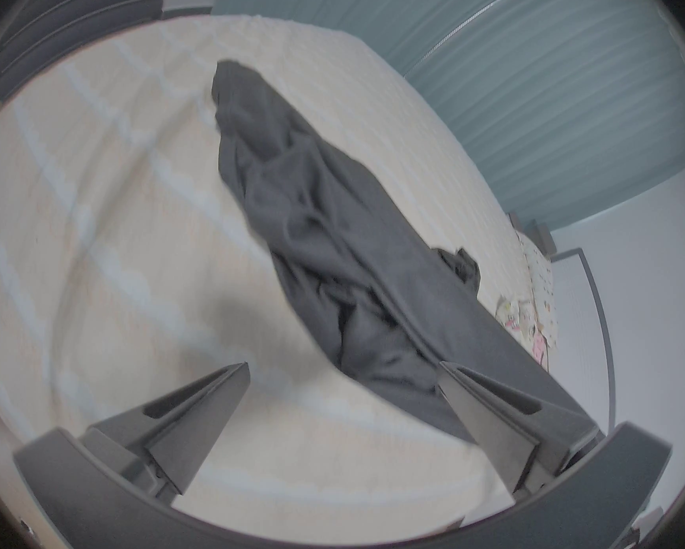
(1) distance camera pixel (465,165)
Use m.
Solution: About 0.749 m
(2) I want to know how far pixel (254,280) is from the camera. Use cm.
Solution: About 13.7 cm
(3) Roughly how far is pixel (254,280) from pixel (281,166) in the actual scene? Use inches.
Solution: About 4.0 in
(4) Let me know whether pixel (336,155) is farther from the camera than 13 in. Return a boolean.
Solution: False
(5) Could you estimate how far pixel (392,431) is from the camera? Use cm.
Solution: About 16.9 cm
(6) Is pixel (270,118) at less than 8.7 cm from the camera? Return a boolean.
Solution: False
